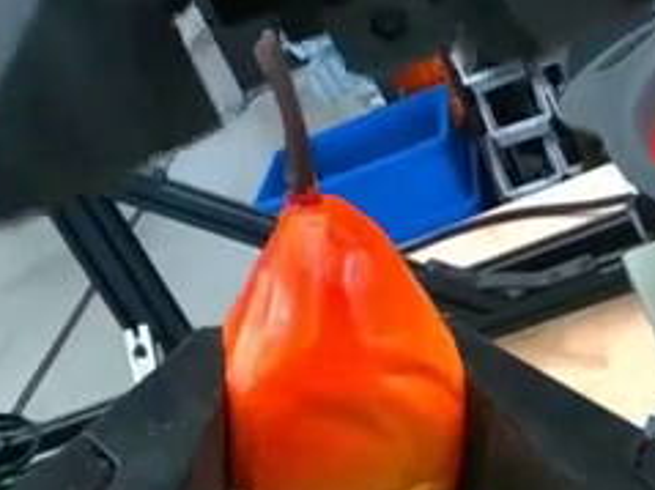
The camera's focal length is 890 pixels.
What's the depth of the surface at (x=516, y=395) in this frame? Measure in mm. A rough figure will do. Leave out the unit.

86

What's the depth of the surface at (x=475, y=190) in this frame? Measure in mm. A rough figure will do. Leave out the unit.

2264

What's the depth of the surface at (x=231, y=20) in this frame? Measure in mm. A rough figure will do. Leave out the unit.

165

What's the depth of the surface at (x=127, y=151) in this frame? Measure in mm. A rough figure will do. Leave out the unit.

116

